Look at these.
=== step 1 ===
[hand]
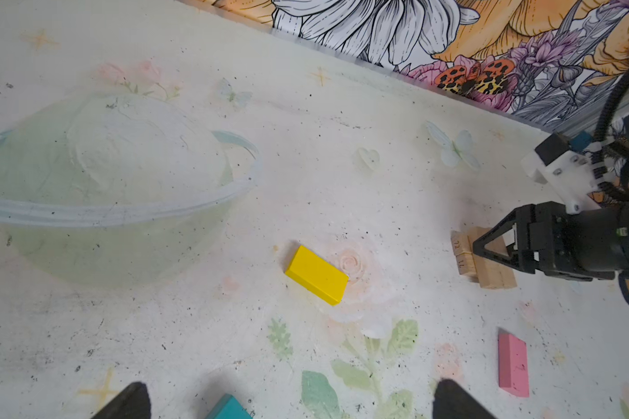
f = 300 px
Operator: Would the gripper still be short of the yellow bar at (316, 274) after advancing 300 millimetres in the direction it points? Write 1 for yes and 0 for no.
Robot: 0
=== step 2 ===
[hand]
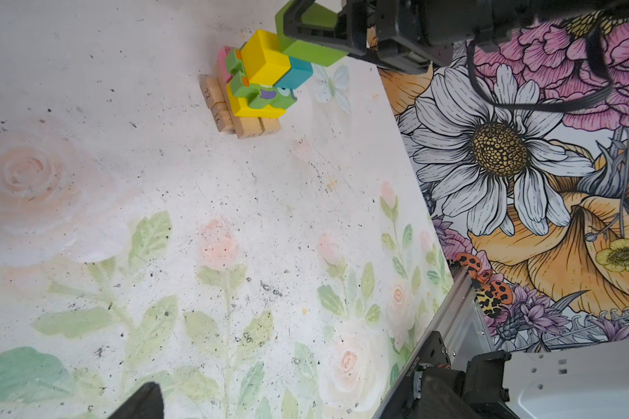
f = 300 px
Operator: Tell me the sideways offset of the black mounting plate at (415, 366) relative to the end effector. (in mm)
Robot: Probably 193 millimetres to the right.
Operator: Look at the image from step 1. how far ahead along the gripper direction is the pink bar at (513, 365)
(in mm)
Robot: 184 millimetres forward.
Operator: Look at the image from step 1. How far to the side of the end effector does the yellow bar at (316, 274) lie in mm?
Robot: Something like 26 millimetres to the right.
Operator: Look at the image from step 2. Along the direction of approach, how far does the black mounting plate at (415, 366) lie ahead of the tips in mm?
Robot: 266 millimetres or so.
